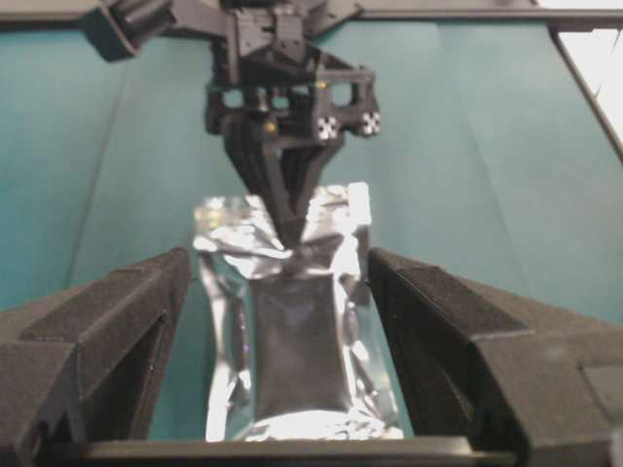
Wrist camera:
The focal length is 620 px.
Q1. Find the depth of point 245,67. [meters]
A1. Close to 0.340 m.

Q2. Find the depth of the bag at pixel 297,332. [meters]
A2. Close to 0.388 m.

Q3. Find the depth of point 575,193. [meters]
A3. Close to 0.521 m.

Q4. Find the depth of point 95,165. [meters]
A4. Close to 0.540 m.

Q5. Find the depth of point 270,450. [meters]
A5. Close to 0.069 m.

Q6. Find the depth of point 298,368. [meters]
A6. Close to 0.378 m.

